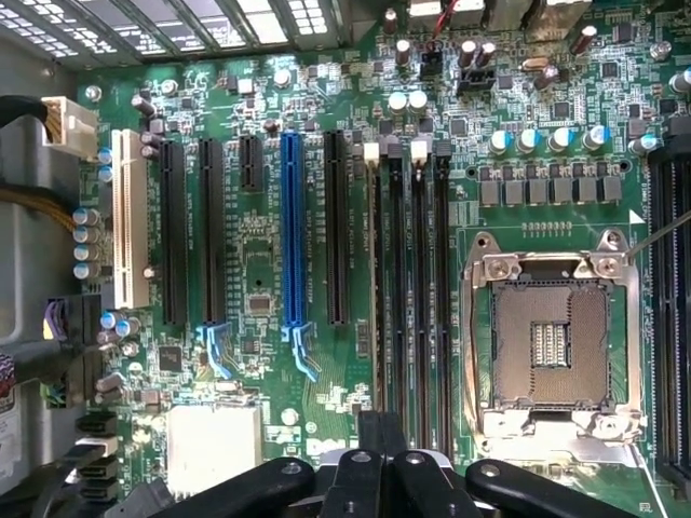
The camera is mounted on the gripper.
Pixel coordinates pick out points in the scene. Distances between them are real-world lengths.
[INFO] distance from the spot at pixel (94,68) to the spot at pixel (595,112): 247 millimeters.
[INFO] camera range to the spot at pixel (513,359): 193 millimeters.
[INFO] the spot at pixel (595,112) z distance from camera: 190 millimeters.
